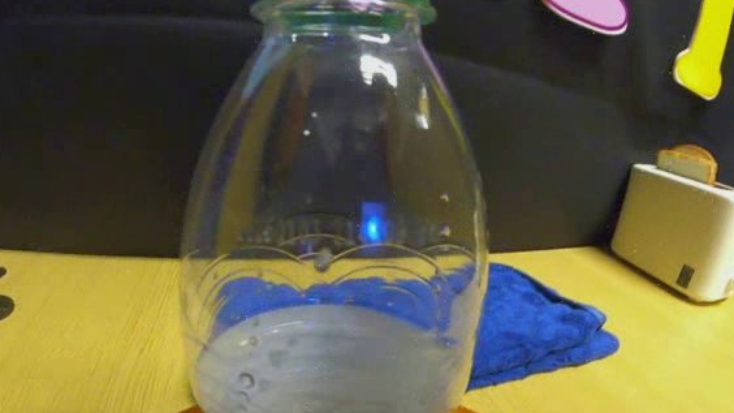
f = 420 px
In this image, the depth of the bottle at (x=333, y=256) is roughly 0.068 m.
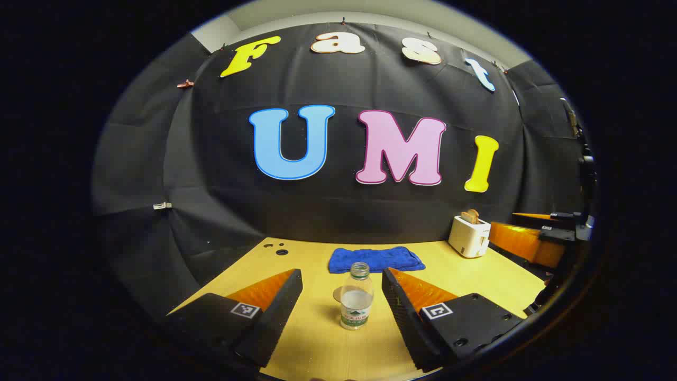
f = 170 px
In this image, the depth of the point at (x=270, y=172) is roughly 0.585 m.
